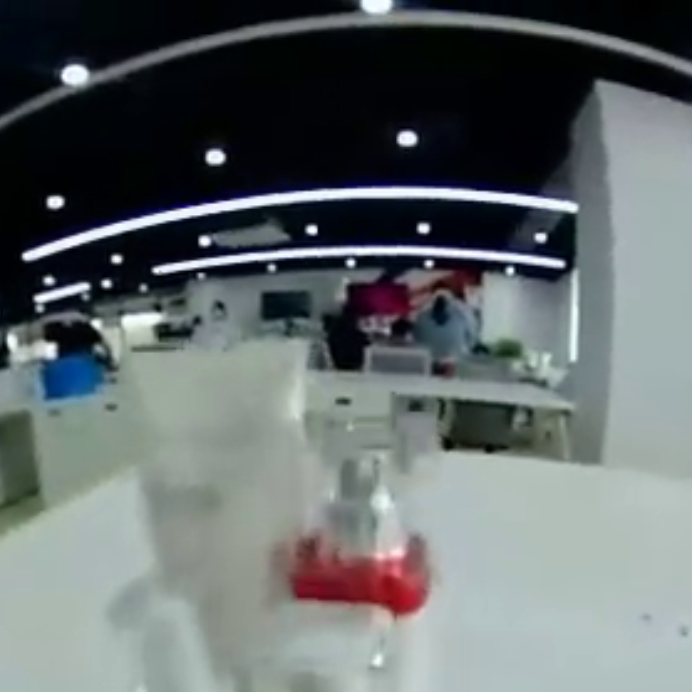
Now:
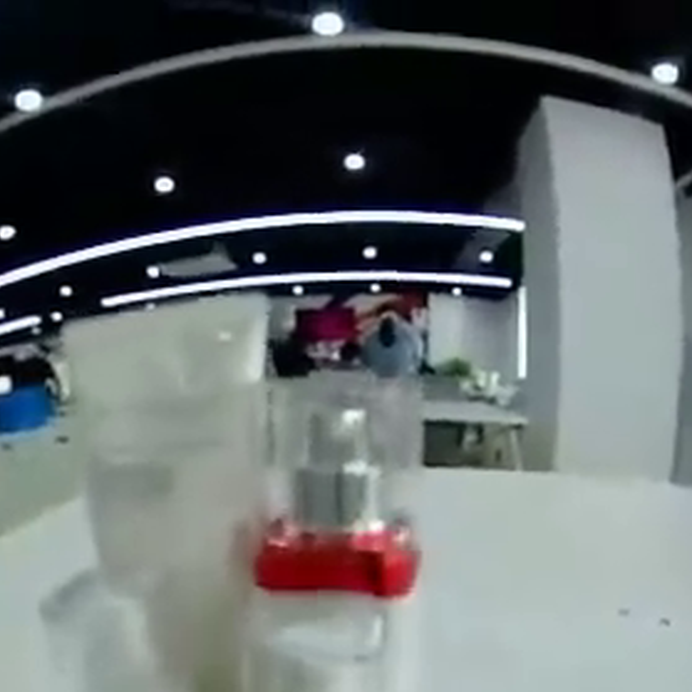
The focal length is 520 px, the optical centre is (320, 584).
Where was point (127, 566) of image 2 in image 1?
[181, 573]
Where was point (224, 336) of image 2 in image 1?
[271, 375]
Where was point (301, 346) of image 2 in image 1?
[353, 319]
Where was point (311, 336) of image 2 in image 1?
[363, 309]
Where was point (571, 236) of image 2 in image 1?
[624, 227]
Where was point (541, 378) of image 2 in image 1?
[592, 366]
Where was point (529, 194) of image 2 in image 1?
[583, 178]
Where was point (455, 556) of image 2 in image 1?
[487, 550]
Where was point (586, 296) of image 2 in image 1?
[639, 285]
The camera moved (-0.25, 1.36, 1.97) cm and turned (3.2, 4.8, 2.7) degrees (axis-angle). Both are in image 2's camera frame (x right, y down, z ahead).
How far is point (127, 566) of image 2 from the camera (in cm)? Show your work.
Match in image 1: (181, 573)
Lens distortion: too large to triangulate
Depth by eye ≈ 12.5 cm
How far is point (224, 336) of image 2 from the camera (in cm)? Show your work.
Match in image 1: (271, 375)
Lens distortion: too large to triangulate
Depth by eye ≈ 10.7 cm
